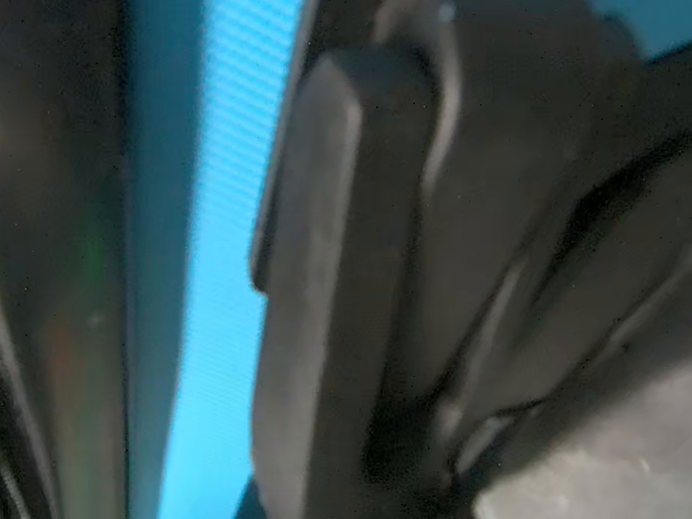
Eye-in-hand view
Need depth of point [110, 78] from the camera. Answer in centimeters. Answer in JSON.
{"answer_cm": 5.5}
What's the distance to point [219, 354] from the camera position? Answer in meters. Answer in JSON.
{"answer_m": 0.087}
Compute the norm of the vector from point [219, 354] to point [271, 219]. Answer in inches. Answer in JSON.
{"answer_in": 1.0}
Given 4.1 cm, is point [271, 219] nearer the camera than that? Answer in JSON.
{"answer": false}
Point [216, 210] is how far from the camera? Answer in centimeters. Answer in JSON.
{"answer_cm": 7.0}
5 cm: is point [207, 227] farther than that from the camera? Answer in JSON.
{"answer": true}
